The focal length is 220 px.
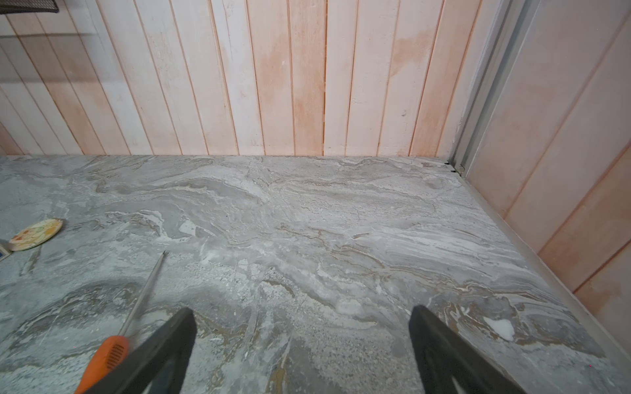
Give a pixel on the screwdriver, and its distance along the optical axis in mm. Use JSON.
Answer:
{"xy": [106, 354], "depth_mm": 173}

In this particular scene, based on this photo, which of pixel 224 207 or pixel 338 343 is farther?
pixel 224 207

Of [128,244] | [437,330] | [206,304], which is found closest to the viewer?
[437,330]

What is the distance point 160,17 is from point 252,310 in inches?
19.89

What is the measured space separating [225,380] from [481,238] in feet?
1.02

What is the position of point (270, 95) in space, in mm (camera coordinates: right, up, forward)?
(-63, 190, 454)

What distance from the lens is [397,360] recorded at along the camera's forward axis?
17.8cm

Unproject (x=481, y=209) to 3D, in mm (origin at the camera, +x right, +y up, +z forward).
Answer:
(257, -21, 313)

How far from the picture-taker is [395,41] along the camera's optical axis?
0.38m

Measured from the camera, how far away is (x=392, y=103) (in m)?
0.43

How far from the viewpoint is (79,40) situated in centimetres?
44.4

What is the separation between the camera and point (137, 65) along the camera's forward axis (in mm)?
455

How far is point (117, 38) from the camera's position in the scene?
1.425 feet

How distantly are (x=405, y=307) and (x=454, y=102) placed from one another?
0.39 m

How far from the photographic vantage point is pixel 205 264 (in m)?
0.26

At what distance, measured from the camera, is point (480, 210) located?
31.2 cm

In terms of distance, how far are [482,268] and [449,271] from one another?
0.04m

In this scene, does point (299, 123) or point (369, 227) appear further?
point (299, 123)
